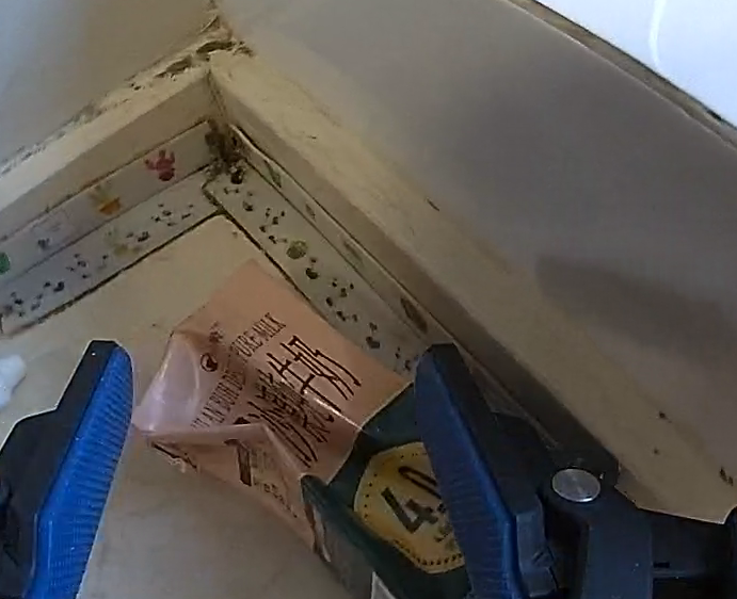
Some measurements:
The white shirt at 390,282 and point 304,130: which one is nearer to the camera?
not found
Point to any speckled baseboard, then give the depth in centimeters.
74,253, 21.1 centimeters
